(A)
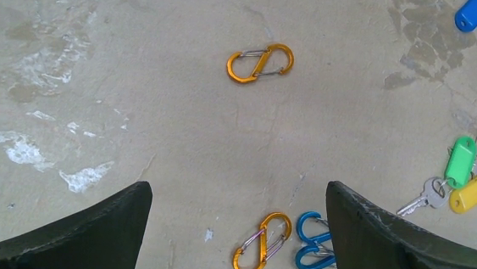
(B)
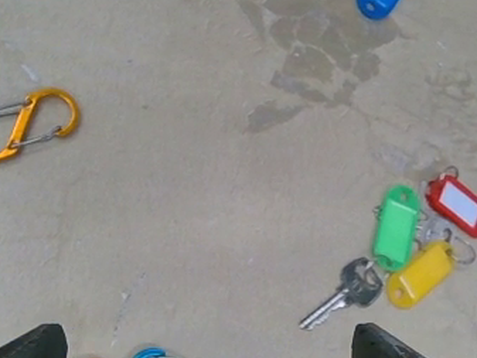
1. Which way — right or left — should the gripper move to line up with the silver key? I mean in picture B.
right
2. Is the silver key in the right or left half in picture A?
right
